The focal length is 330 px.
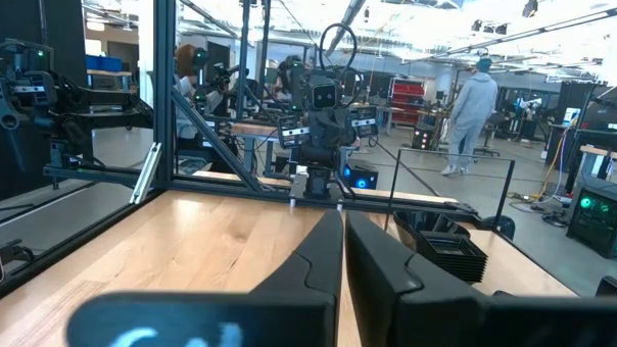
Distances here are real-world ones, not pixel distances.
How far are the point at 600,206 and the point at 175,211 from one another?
315.6 cm

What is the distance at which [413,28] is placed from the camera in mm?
3590

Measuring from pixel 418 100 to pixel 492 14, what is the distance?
1189 mm

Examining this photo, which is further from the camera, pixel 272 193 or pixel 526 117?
pixel 526 117

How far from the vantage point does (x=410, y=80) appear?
3692mm

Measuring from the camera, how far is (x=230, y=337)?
3.4cm

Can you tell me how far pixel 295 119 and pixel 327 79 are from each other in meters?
0.089

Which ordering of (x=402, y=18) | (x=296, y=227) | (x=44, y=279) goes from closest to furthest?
(x=44, y=279), (x=296, y=227), (x=402, y=18)

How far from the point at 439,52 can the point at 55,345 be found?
13.426ft

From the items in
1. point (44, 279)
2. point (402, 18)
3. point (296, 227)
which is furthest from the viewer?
point (402, 18)

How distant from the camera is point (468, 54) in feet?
12.244

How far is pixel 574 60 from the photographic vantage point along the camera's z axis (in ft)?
12.239

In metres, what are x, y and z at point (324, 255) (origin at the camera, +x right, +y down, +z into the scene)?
(0.004, 0.018, 0.073)

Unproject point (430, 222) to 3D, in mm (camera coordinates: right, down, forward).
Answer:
(217, 88, 586)

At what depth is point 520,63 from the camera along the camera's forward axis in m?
3.782

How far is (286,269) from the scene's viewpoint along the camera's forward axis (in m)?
0.067

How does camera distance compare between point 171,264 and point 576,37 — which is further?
point 576,37

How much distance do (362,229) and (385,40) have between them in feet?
12.893

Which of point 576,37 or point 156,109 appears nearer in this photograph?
point 156,109

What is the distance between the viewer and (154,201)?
554 mm

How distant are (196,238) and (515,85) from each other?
4438 mm

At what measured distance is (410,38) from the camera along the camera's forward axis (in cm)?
362.5

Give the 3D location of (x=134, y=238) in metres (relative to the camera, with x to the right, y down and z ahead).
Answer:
(-0.229, 0.085, 0.433)
